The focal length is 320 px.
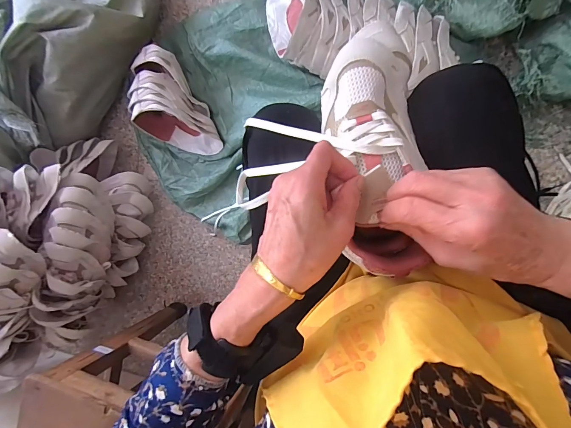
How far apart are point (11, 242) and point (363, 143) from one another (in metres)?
0.71

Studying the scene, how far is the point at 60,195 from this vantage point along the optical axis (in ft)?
2.55

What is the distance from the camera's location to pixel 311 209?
24.1cm

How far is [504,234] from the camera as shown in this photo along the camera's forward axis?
0.21m

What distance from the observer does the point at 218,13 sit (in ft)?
2.84

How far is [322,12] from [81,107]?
27.25 inches

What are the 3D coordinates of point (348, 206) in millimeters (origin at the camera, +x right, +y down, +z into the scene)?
(52, -7, 261)

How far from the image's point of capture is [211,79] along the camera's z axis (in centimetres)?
88.8

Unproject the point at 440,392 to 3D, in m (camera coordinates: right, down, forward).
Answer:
(0.104, 0.120, 0.212)

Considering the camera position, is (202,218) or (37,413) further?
(202,218)

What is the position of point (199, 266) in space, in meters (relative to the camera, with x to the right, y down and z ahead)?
(-0.254, 0.155, 0.931)

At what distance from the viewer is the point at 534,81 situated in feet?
2.06

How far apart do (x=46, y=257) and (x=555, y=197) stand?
1.13 m

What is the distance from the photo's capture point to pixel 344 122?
0.33m

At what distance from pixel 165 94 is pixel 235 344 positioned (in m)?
0.71

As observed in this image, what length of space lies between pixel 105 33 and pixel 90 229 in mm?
476

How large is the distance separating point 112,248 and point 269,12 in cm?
75.9

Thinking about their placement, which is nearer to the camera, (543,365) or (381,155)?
(543,365)

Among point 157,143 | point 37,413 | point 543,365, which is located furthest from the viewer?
point 157,143

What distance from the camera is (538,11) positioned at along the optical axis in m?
0.60

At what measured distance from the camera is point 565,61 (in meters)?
0.61

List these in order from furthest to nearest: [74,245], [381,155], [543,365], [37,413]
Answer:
[74,245], [37,413], [381,155], [543,365]

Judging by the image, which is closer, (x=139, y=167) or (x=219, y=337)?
(x=219, y=337)
